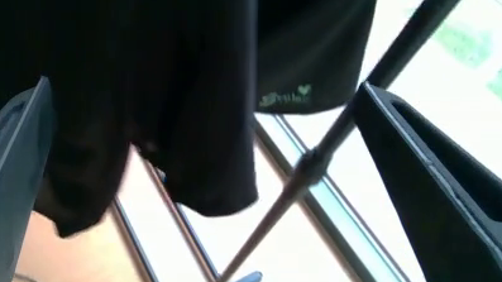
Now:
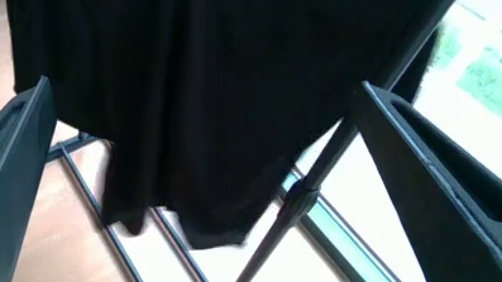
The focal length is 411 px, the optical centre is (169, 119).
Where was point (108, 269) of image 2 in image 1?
[109, 237]
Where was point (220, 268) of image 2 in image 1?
[220, 248]
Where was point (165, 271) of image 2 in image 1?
[165, 244]
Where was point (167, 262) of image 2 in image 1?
[169, 232]
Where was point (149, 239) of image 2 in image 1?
[153, 212]
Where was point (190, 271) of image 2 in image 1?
[190, 247]
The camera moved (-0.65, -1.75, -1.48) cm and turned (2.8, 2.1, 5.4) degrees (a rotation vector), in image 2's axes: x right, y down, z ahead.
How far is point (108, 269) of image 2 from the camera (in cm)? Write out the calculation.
Same point in image 1: (109, 237)
Lens distortion: small
With the camera's turn undone = (109, 237) rotated by (-2.8, -2.1, -5.4) degrees = (105, 266)
Shift in x = 105 - 108 = -3 px, too small to triangulate
Depth by eye ≈ 118.1 cm
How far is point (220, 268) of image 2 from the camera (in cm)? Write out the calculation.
Same point in image 1: (220, 248)
Lens distortion: small
With the camera's turn undone = (220, 248) rotated by (-2.8, -2.1, -5.4) degrees = (218, 265)
Shift in y = 265 - 268 = -3 px, too small to triangulate
Depth by eye ≈ 120.4 cm
